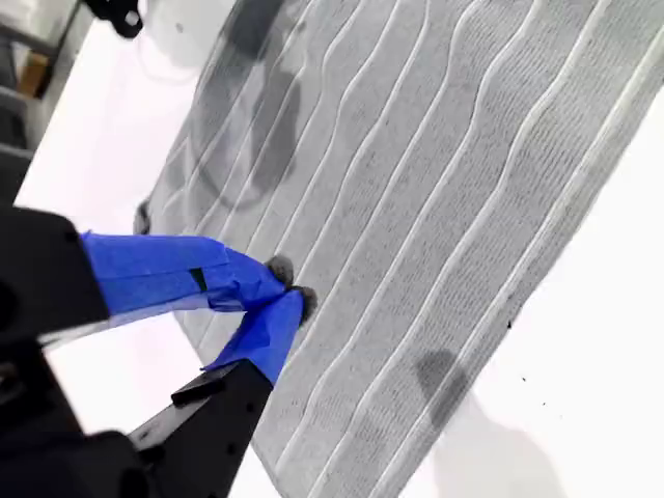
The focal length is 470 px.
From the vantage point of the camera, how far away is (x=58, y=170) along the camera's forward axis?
0.628 m

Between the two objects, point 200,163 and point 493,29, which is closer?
point 493,29

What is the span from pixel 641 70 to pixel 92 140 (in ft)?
1.823

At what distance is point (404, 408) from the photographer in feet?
0.689

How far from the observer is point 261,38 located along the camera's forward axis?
1.093 ft

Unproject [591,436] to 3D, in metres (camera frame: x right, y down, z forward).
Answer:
(0.089, 0.065, 0.163)

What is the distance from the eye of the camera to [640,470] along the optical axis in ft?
0.500

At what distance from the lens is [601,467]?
6.28 inches

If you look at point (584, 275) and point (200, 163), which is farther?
point (200, 163)

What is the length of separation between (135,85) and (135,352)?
274 millimetres

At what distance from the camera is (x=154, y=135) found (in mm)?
441

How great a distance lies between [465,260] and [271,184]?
0.480 ft

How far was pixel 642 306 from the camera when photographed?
6.32 inches

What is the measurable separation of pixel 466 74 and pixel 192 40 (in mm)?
285

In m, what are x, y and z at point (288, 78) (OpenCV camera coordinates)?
(-0.030, -0.110, 0.305)

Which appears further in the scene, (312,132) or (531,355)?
(312,132)

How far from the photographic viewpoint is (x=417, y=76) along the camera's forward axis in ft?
0.780

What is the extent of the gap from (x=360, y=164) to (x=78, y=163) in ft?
1.531

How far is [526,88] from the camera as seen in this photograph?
0.200m

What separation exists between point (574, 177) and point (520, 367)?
76 mm

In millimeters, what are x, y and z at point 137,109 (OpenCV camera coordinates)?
(-200, -140, 476)

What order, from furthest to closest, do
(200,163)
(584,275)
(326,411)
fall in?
(200,163) > (326,411) > (584,275)

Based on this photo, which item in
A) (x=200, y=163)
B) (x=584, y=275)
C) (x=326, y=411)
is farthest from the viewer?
(x=200, y=163)
